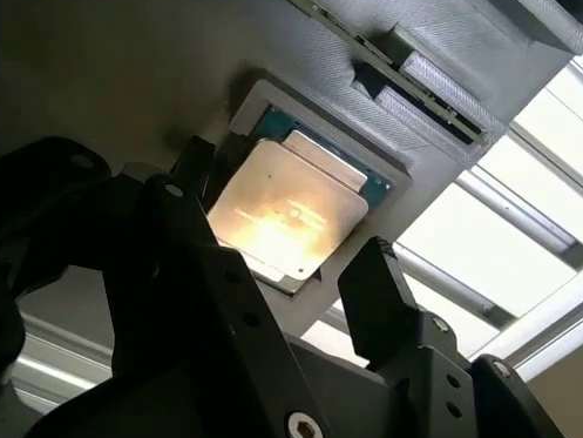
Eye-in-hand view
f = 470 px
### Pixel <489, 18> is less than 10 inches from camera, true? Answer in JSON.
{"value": true}

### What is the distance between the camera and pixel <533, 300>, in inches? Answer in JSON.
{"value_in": 7.9}

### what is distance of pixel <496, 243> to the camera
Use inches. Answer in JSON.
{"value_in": 7.2}

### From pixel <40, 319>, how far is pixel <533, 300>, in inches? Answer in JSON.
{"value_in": 8.0}

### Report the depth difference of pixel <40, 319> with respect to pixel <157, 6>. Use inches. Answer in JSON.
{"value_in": 2.2}

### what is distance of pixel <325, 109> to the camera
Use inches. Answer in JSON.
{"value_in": 5.6}

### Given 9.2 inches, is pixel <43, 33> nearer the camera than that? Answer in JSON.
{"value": true}

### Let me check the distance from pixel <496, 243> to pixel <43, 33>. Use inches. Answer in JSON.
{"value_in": 6.7}

